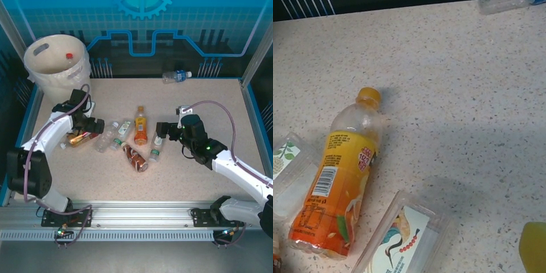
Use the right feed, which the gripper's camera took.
Input: Looking at the image, is the orange-capped juice bottle seen at (337,181) situated on the gripper's left or right?
Output: Left
Input: depth of the orange-capped juice bottle seen at (337,181)
Measure in centimeters.
Output: 27.4 centimeters
